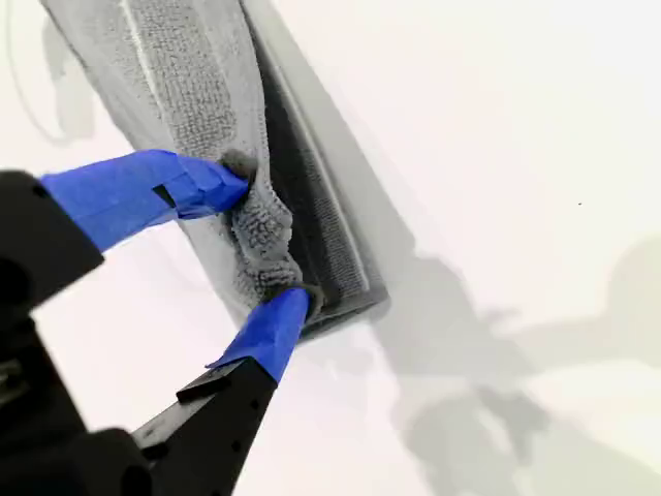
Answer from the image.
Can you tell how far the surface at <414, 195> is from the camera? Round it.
19 centimeters.
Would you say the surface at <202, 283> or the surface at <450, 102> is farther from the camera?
The surface at <202, 283>.
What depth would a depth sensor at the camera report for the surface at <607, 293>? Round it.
16 centimeters.
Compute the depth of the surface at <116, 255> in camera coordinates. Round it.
29 centimeters.
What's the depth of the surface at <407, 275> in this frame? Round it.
20 centimeters.
